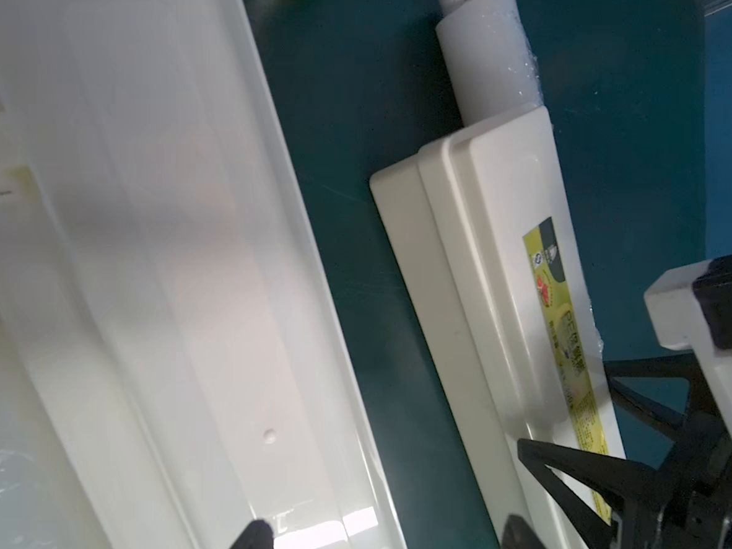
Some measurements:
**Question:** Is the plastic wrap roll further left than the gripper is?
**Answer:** No

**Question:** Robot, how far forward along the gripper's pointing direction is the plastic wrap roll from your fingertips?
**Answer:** 22.7 centimeters

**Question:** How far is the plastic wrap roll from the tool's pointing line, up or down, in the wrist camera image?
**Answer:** Up: 8.7 centimeters

